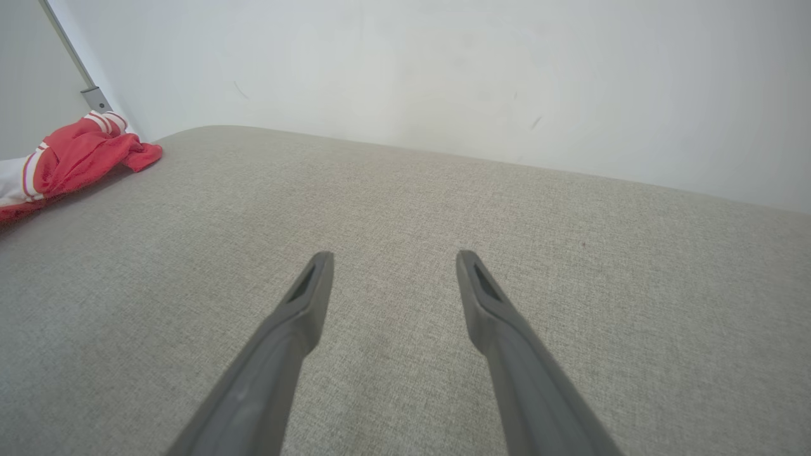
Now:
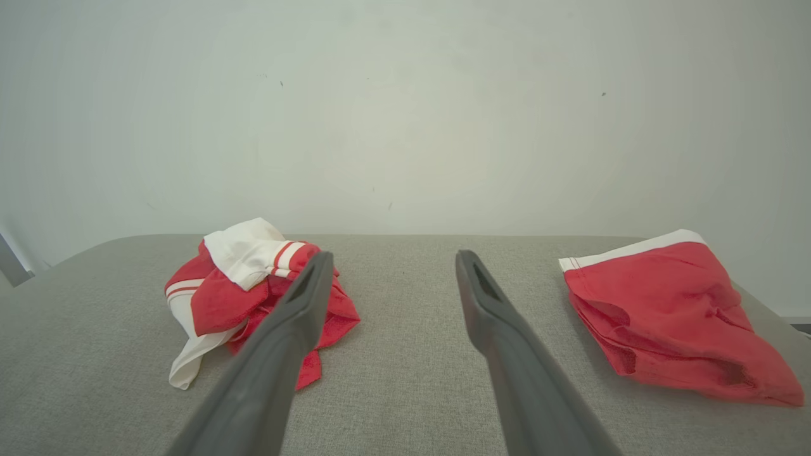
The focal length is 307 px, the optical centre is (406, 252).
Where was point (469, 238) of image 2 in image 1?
[696, 194]
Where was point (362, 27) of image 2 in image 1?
out of view
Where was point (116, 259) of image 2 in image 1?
[188, 148]
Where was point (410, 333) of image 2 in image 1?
[618, 395]
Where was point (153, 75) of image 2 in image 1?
out of view
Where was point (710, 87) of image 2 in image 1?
out of view
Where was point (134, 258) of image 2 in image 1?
[205, 150]
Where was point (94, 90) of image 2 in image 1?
out of view
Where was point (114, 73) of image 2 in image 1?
out of view
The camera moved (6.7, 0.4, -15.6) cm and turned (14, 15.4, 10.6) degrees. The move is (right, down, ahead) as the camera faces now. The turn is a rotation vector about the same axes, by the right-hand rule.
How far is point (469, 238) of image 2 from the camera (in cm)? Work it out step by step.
In image 1: (696, 194)
Lens distortion: too large to triangulate
Depth by eye ~ 47.5 cm
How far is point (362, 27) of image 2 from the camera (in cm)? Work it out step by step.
In image 1: out of view, so can't triangulate
Depth by eye ~ 49.2 cm
